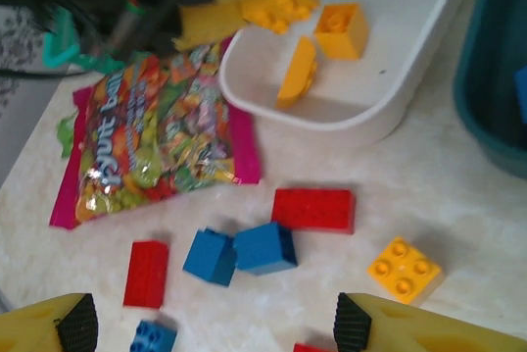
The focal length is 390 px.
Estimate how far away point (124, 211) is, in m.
0.451
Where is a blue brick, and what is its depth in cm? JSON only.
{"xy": [265, 248], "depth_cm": 30.1}
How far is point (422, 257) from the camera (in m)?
0.235
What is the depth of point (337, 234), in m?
0.306
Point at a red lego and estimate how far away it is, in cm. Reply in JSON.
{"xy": [150, 255], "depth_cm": 37.6}
